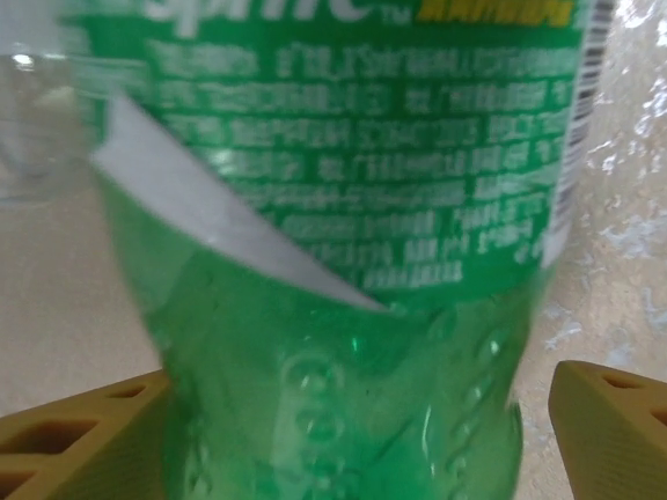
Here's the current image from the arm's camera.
- How far is the green bottle laterally from where the fingertips are?
- left 0.4 centimeters
- Looking through the gripper camera, what's the vertical distance between the gripper's aim line and the green bottle?
- up 5.8 centimeters
